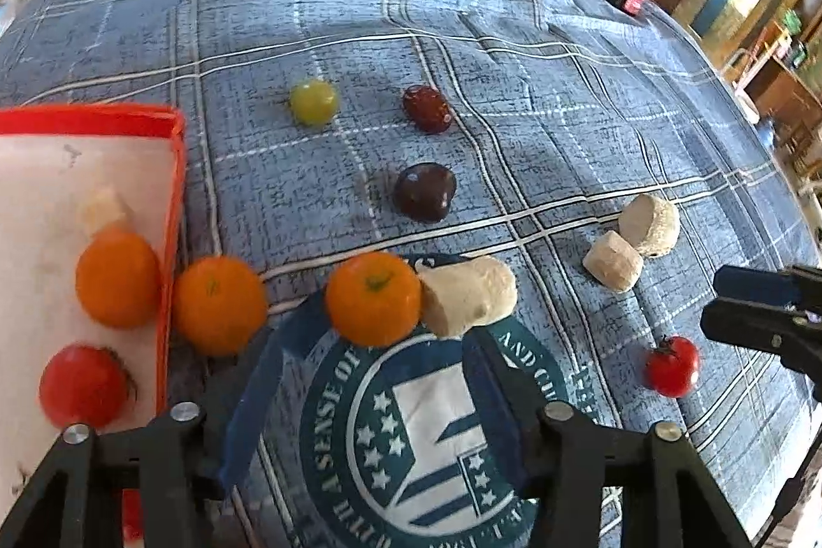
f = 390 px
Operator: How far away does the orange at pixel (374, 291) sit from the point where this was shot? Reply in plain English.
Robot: Measured from the camera, the orange at pixel (374, 291) is 13.3 centimeters away.
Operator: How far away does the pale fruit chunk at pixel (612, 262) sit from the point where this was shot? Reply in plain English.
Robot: Measured from the camera, the pale fruit chunk at pixel (612, 262) is 17.0 centimeters away.
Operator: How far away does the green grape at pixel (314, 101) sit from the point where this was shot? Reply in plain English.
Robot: Measured from the camera, the green grape at pixel (314, 101) is 18.9 centimeters away.
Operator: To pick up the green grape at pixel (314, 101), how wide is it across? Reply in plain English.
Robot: Edge to edge, the green grape at pixel (314, 101) spans 2.6 centimeters.
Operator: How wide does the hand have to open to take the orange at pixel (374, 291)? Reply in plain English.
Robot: The orange at pixel (374, 291) is roughly 3.4 centimeters across.
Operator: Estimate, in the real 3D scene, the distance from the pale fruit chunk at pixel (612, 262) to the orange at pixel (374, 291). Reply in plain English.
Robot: Going straight from the pale fruit chunk at pixel (612, 262) to the orange at pixel (374, 291) covers 12.5 centimeters.
